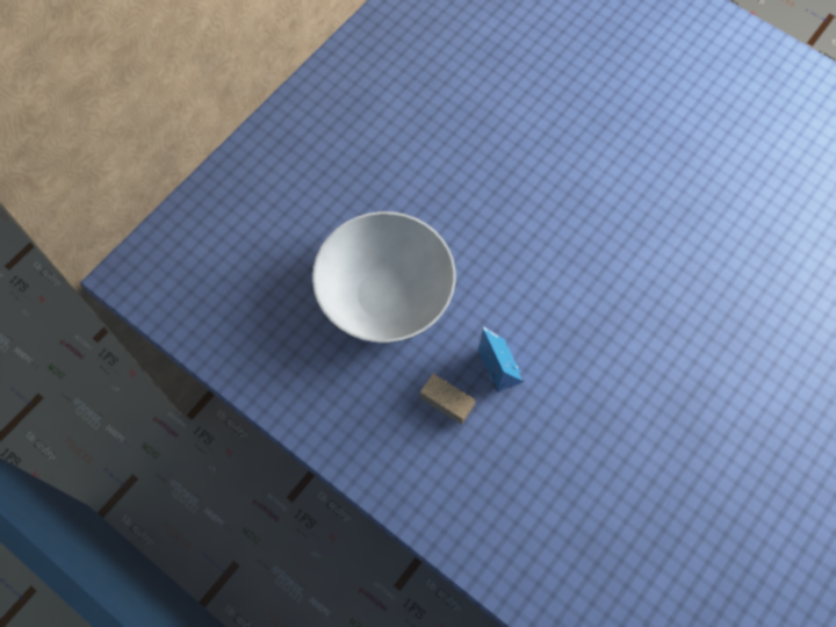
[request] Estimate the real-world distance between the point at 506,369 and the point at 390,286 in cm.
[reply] 21.2 centimeters
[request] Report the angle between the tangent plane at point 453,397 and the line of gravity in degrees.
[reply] 90°
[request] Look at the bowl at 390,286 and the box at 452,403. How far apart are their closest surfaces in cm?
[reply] 5.3 centimeters
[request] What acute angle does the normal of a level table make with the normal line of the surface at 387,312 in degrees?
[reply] 0°
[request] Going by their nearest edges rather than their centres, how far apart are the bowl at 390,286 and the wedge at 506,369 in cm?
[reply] 5.4 centimeters
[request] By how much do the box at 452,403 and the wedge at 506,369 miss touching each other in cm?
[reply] 3.5 centimeters
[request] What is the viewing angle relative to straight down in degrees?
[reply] 22°
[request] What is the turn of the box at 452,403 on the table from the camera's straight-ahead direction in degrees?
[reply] 58°
